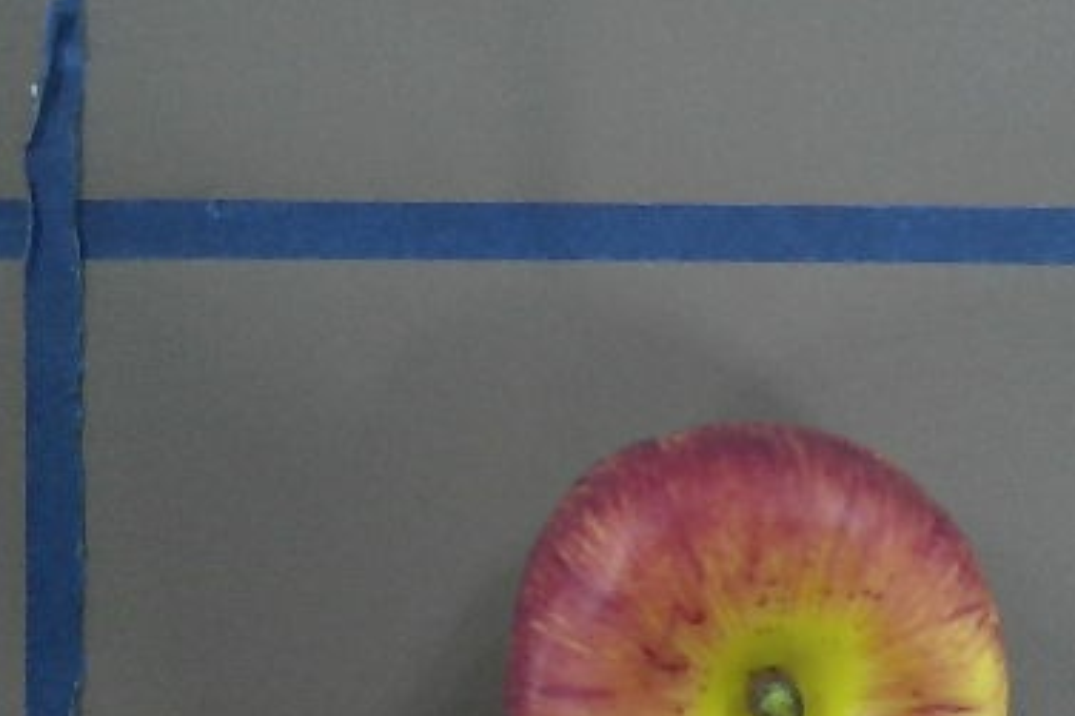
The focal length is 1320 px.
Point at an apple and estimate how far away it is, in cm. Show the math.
Position in the image: (759, 674)
Endpoints: (508, 687), (999, 637)
Size in the image = √((999 − 508)² + (687 − 637)²) = 494 px
Physical size ≈ 6.2 cm
Distance from the camera = focal length × physical size / size in the image = 1320 × 6.2 / 494 = 16.6 cm
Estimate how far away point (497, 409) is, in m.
0.22
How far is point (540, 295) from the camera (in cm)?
21.9
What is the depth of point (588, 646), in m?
0.16
